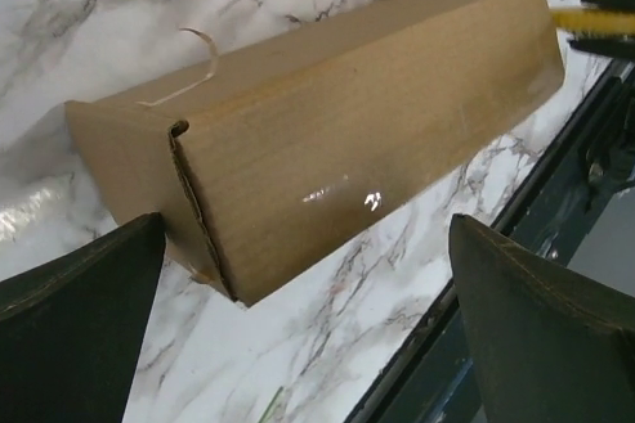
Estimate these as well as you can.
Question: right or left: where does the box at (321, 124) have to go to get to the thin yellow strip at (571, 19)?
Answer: Right

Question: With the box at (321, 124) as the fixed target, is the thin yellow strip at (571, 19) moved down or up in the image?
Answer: Down

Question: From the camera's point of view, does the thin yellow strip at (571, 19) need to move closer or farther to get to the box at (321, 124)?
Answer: Closer

